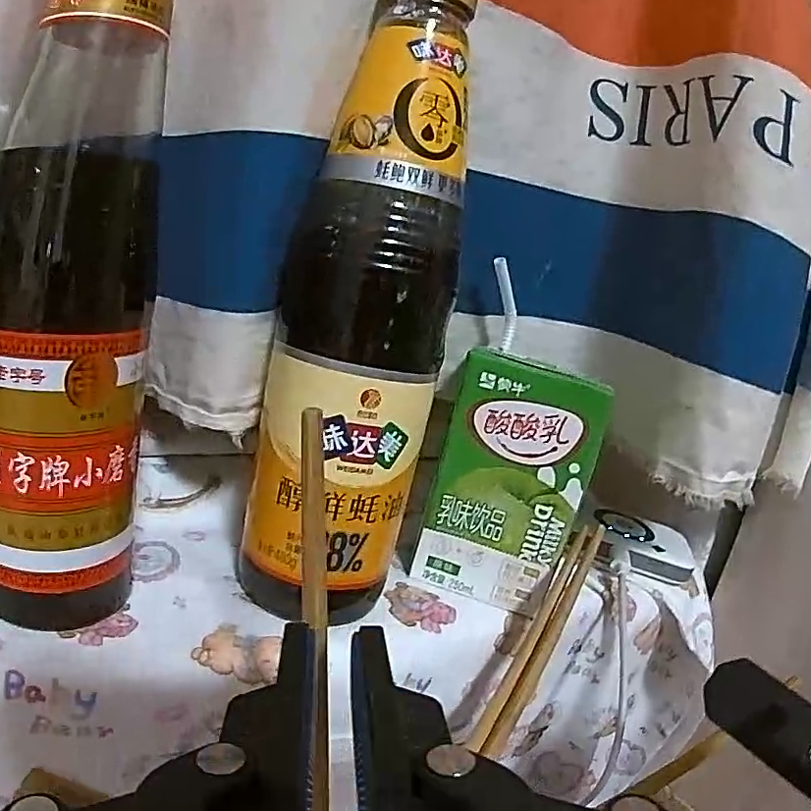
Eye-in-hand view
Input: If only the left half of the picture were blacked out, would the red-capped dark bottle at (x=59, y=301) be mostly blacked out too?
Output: yes
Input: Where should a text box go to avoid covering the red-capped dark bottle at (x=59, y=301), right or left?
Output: right
